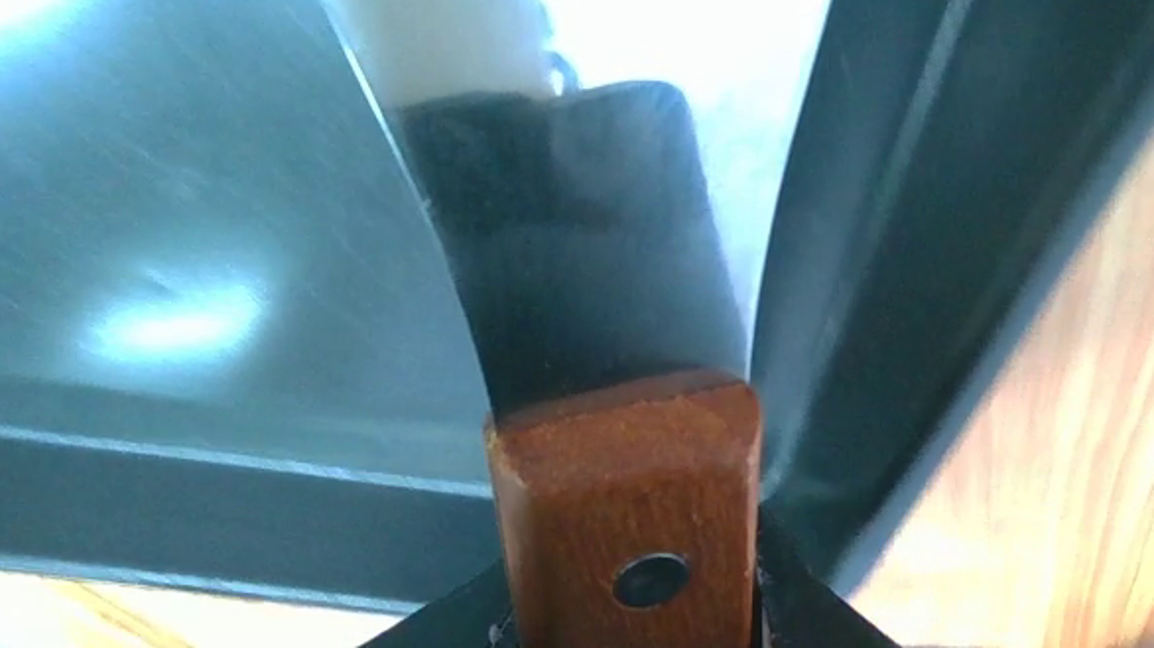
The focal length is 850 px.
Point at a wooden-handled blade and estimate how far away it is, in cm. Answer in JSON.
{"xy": [629, 457], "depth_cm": 7.2}
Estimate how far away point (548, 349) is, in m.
0.072
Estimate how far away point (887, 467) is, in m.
0.164
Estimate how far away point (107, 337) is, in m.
0.150
